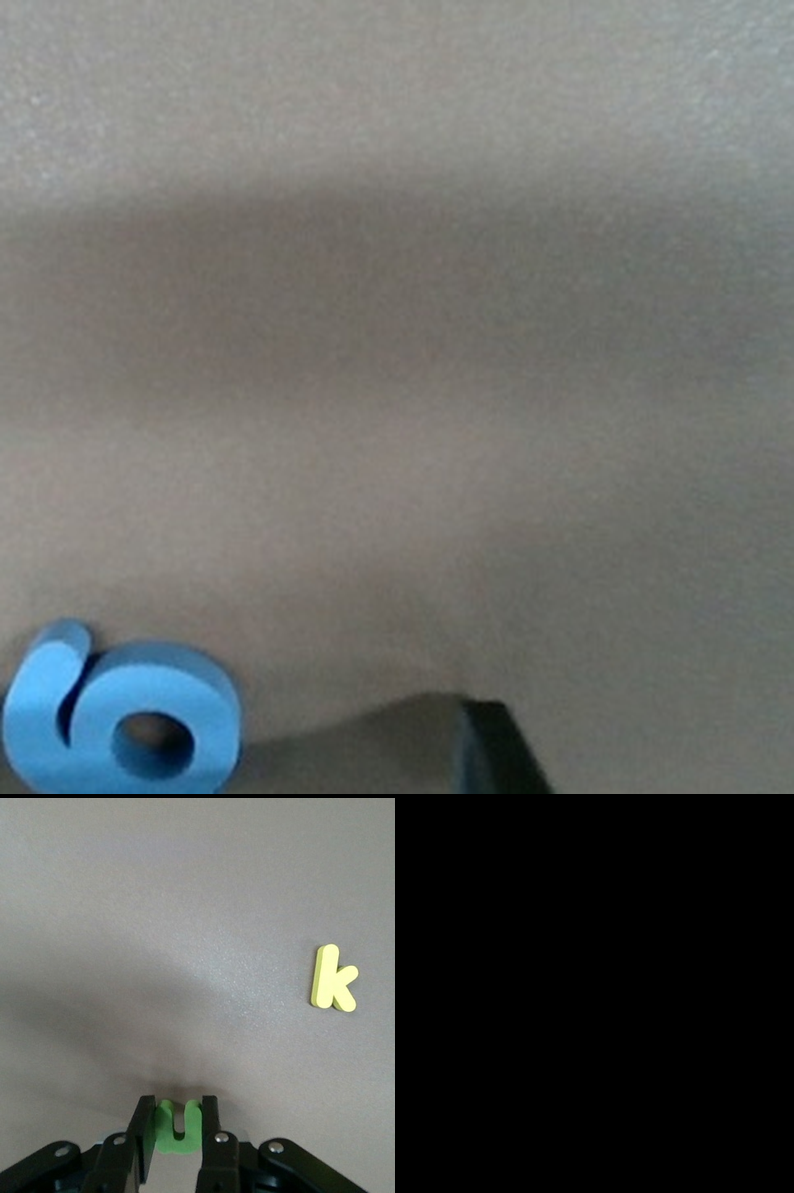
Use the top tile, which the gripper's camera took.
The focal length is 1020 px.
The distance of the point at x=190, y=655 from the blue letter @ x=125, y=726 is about 0.015 m.
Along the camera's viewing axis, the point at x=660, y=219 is 0.147 m out.
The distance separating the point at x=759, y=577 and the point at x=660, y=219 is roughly 0.054 m.
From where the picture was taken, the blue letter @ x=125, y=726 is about 0.144 m away.
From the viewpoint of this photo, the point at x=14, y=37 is 0.126 m away.
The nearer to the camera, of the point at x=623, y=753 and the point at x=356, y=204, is the point at x=356, y=204.
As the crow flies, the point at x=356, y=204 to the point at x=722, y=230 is 0.051 m.
